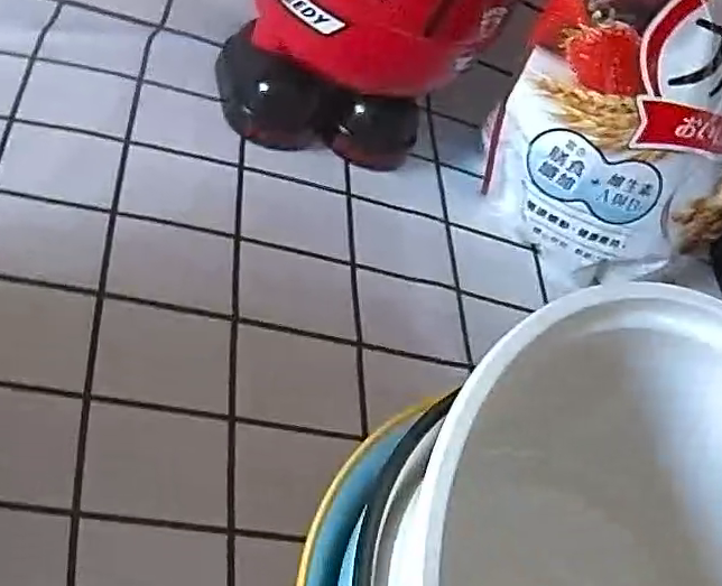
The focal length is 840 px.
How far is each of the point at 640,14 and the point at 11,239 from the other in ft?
0.777

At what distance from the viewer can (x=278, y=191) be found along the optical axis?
343 mm

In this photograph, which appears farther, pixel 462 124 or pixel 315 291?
pixel 462 124

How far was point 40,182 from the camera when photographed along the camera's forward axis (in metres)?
0.295

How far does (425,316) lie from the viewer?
33.6cm

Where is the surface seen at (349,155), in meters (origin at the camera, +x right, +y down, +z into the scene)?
(-0.006, -0.062, 0.370)

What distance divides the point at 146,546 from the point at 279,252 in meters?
0.131

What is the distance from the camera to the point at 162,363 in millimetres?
271

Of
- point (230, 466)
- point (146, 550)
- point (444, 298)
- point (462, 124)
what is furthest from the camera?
point (462, 124)

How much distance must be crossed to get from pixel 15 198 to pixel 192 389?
0.323 feet

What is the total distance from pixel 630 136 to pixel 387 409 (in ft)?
0.483

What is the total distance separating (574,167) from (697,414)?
0.556ft

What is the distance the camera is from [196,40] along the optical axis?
377 mm

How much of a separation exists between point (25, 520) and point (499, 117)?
0.246 metres

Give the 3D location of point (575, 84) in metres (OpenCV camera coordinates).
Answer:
(0.081, -0.084, 0.314)

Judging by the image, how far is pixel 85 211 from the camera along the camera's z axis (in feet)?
0.968

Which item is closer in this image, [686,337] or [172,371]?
[686,337]

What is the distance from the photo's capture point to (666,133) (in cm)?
32.5

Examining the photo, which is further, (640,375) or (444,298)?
(444,298)

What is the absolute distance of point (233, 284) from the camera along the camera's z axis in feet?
0.996

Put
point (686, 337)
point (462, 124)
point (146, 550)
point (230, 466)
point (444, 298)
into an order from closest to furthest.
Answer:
1. point (686, 337)
2. point (146, 550)
3. point (230, 466)
4. point (444, 298)
5. point (462, 124)

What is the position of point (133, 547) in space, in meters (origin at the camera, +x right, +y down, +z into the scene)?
(-0.067, 0.071, 0.229)

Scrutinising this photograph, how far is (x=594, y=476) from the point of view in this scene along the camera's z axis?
0.187m
